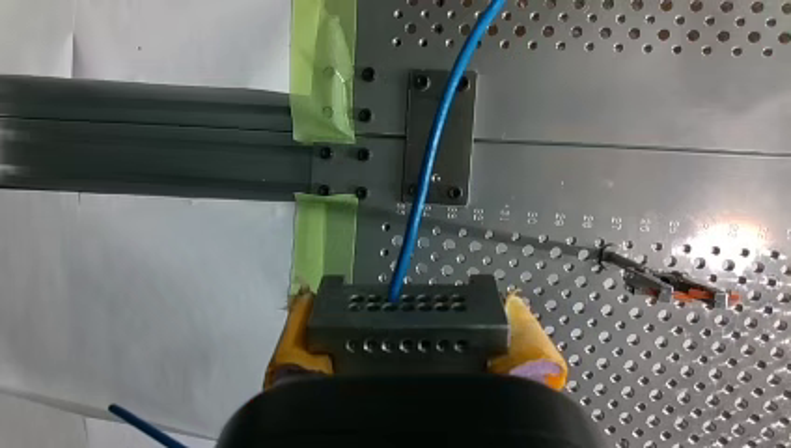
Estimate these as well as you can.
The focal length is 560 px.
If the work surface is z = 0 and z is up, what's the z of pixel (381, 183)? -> 0.0 inches
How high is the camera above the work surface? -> 17.1 inches
